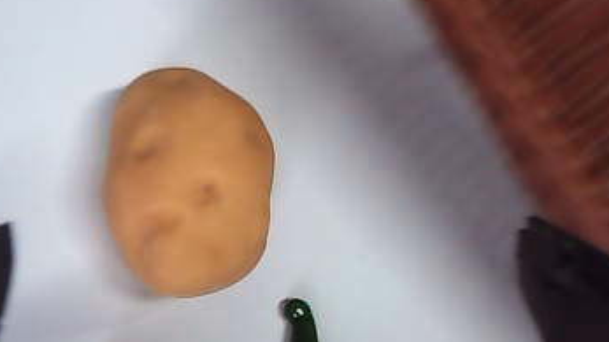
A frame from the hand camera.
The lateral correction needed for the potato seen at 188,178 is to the left.
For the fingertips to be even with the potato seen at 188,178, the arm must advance 5 inches.
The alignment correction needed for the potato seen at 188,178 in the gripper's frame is 1 inch to the left and 2 inches down.
